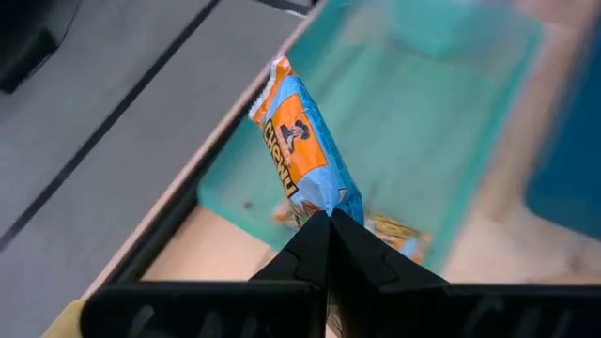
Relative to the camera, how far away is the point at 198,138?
1.48 metres

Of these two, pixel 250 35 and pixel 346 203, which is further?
pixel 250 35

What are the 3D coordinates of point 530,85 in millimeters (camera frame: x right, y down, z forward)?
(214, -81, 284)

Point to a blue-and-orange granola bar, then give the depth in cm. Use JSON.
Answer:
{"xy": [302, 141], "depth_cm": 11.6}

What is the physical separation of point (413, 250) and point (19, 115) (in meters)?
2.58

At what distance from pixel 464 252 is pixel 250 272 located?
18.5 centimetres

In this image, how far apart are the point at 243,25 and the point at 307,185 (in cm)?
183.5

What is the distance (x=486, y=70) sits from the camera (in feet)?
0.97

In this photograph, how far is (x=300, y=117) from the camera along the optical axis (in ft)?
0.39

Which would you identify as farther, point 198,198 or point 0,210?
point 0,210

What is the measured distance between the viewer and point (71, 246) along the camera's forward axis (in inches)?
56.04

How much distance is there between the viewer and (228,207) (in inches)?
12.21

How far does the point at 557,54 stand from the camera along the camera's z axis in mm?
289

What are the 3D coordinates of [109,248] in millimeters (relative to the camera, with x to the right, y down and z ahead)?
(-878, 345, 1367)

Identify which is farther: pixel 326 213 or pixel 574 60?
pixel 574 60

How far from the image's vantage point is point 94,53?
6.510 feet

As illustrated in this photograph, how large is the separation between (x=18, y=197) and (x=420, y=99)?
2.16m

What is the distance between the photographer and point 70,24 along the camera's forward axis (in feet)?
7.20
